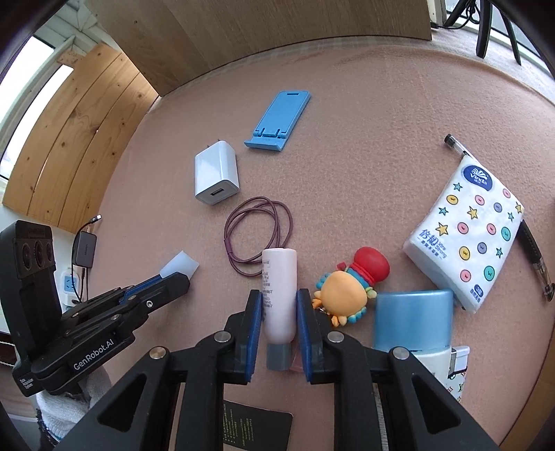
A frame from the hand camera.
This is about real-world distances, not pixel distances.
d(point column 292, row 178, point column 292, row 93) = 10.3 cm
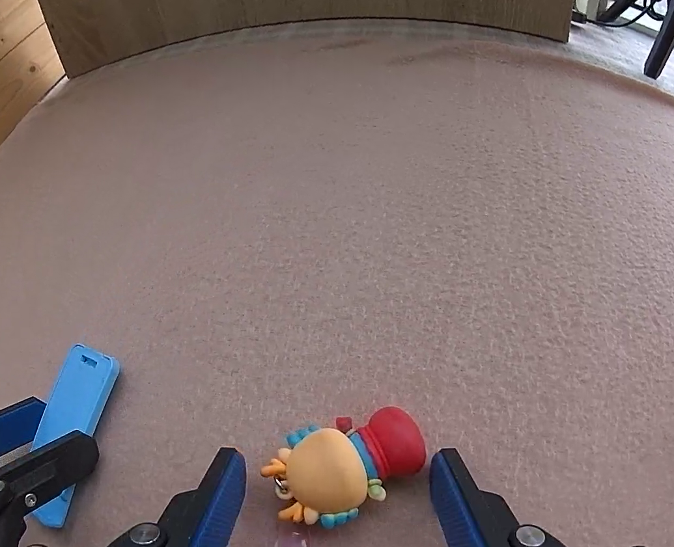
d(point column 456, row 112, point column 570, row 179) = 7.3 cm
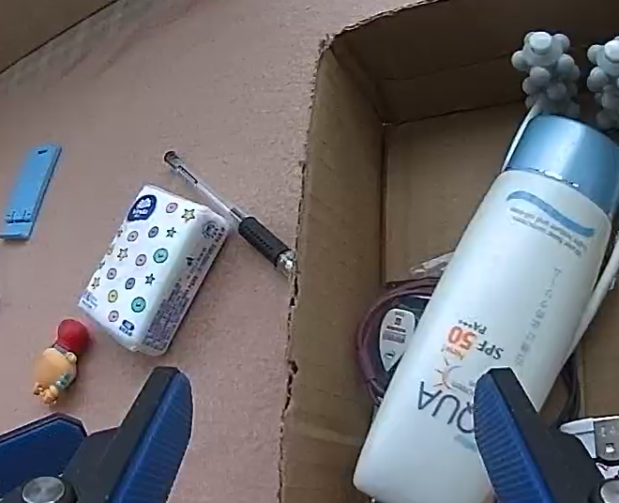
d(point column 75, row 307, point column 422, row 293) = 21.8 cm
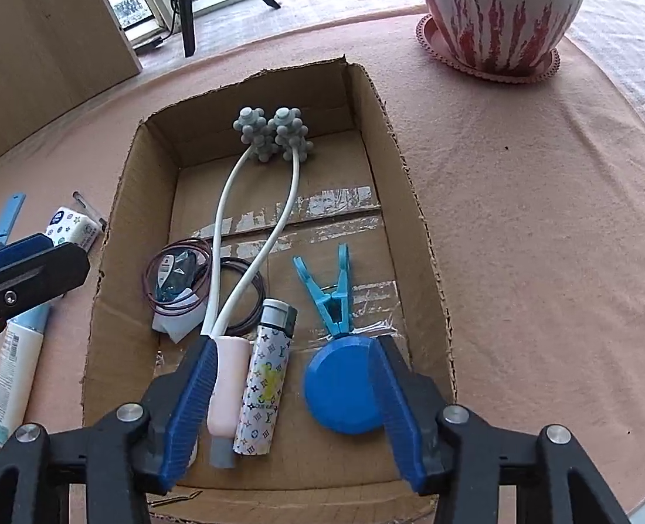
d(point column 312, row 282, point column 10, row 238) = 38.5 cm
